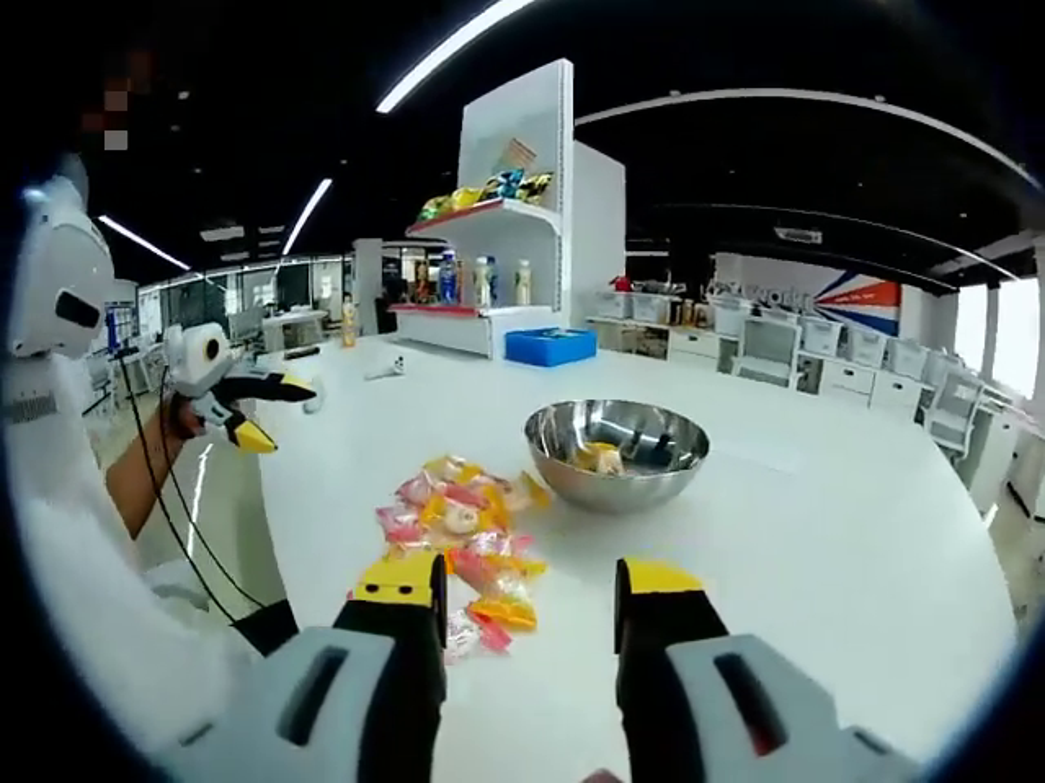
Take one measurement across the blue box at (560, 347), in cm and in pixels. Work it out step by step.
Physical span ≈ 31.0 cm
Opposite edges: (506, 347), (596, 347)
Span in pixels = 596 − 506 = 90 px
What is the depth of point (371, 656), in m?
0.042
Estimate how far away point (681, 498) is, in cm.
38.5
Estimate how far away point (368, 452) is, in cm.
47.6
